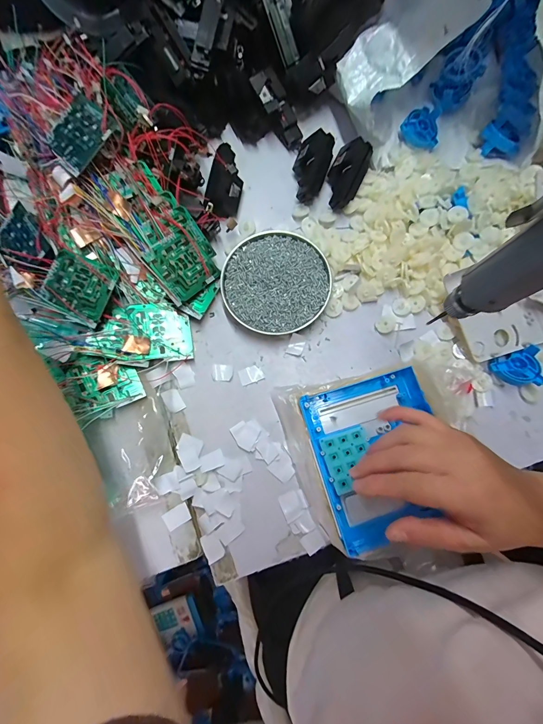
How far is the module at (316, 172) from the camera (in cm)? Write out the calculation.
Opposite edges: (324, 130), (299, 202)
Physical size ≈ 10.5 cm
Size in pixels = √((324 - 299)² + (202 - 130)²) = 76 px
Focal length ≈ 320 px
Depth = focal length × physical size / size in pixels = 320 × 10.5 / 76 = 44.2 cm
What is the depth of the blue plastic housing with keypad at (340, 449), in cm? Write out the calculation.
Opposite edges: (339, 388), (386, 547)
Physical size ≈ 18.0 cm
Size in pixels = √((386 - 339)² + (547 - 388)²) = 166 px
Depth = focal length × physical size / size in pixels = 320 × 18.0 / 166 = 34.7 cm
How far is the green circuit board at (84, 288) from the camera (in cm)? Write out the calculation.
Opposite edges: (47, 273), (109, 300)
Physical size ≈ 7.9 cm
Size in pixels = √((109 - 47)² + (300 - 273)²) = 68 px
Depth = focal length × physical size / size in pixels = 320 × 7.9 / 68 = 37.2 cm
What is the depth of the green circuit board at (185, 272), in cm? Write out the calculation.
Opposite edges: (161, 240), (202, 291)
Physical size ≈ 8.0 cm
Size in pixels = √((202 - 161)² + (291 - 240)²) = 65 px
Depth = focal length × physical size / size in pixels = 320 × 8.0 / 65 = 39.4 cm
